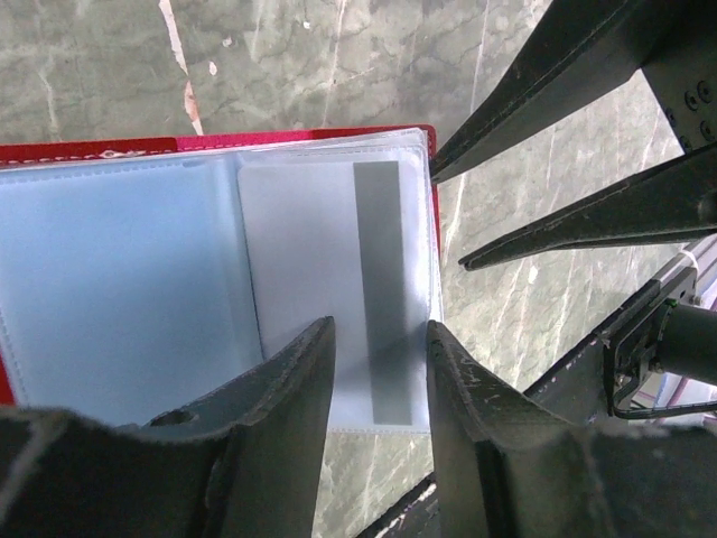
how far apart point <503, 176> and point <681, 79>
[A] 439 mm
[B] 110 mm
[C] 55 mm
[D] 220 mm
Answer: B
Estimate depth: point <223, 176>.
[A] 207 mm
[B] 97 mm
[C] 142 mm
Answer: C
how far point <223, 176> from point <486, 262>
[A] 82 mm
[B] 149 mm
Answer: A
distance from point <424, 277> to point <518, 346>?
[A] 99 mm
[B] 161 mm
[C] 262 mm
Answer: B
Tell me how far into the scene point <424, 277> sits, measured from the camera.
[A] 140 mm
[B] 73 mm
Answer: A
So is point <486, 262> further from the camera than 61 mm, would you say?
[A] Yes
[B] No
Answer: A
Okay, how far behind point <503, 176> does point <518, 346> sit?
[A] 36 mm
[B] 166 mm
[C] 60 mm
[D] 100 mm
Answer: A
